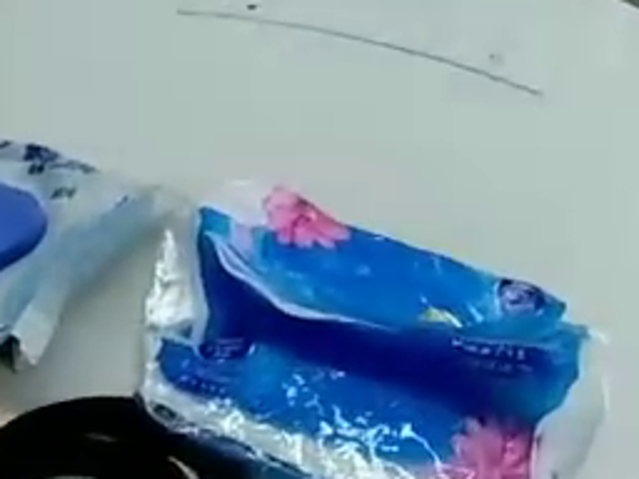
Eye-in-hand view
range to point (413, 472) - 14.1 centimetres
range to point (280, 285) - 15.9 centimetres
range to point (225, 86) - 30.5 centimetres
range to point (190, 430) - 14.2 centimetres
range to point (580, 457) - 14.3 centimetres
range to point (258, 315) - 15.7 centimetres
